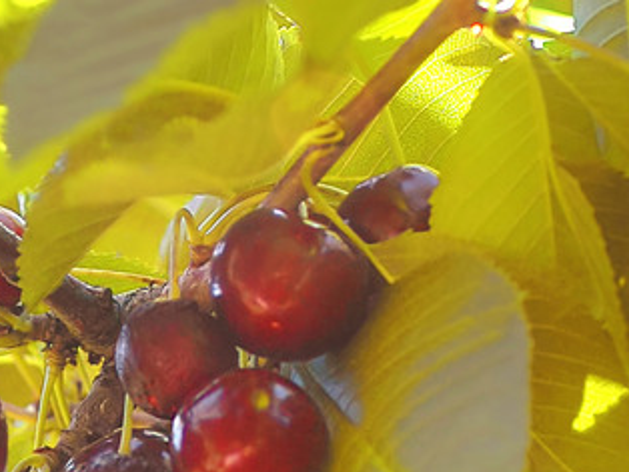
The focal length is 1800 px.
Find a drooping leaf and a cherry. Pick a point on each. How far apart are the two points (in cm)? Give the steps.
Drooping leaf: at (425, 457), depth ≈ 24.3 cm
Cherry: at (289, 287), depth ≈ 27.2 cm
Offset in the image plane ≈ 3.0 cm
Depth offset = 27.2 - 24.3 = 2.9 cm
Straight-line distance = √(offset in the image plane² + depth offset²) = √(3.0² + 2.9²) = 4.2 cm
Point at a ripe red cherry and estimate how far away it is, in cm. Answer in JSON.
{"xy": [247, 445], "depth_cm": 26.1}
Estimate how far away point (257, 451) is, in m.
0.261
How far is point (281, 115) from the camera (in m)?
0.229
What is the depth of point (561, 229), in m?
0.294
